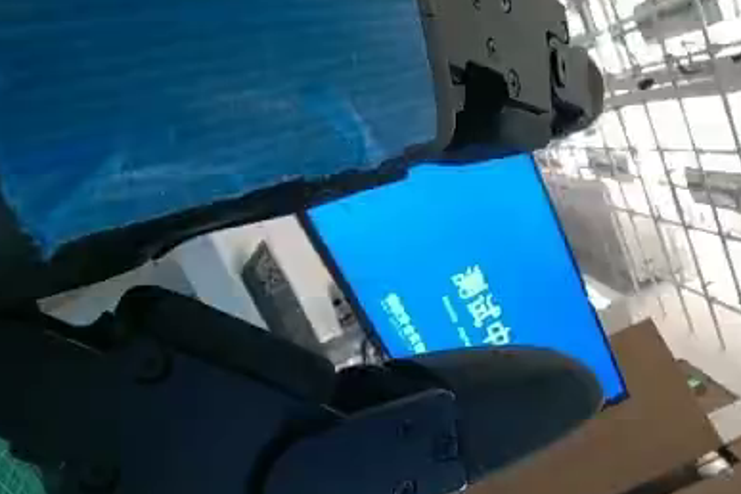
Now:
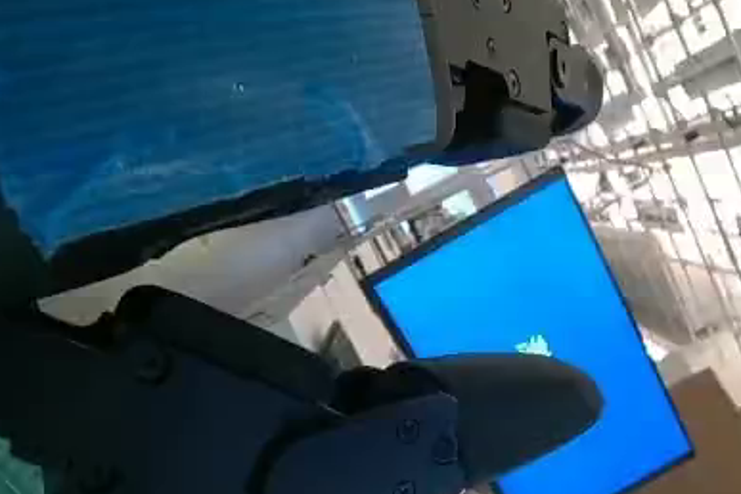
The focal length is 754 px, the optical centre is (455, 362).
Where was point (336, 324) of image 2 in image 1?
[262, 245]
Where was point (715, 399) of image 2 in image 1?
[654, 350]
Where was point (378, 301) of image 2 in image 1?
[308, 224]
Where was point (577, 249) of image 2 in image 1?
[519, 180]
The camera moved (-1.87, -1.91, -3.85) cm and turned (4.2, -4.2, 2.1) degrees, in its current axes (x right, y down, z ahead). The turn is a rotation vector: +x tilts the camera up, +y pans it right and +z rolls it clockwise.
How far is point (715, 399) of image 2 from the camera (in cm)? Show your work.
Match in image 1: (654, 350)
Lens distortion: small
Corrected for the turn = (654, 350) rotated by (-4.2, 4.2, -2.1) degrees = (715, 397)
Parallax in y = 397 - 399 = -2 px, too small to triangulate
Estimated depth ≈ 417.0 cm
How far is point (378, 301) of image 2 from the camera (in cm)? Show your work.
Match in image 1: (308, 224)
Lens distortion: small
Corrected for the turn = (308, 224) rotated by (-4.2, 4.2, -2.1) degrees = (362, 286)
Parallax in x = 362 - 378 = -16 px
Pixels from centre = 362 - 455 = -93 px
Depth = (focal length · move right - pixels from centre · move ahead) / parallax = (754 · (-1.87) - (-93) · (-3.85)) / (-16) = (-1409.98 - 358.05) / (-16) = -1768.03 / (-16) = 110.5 cm
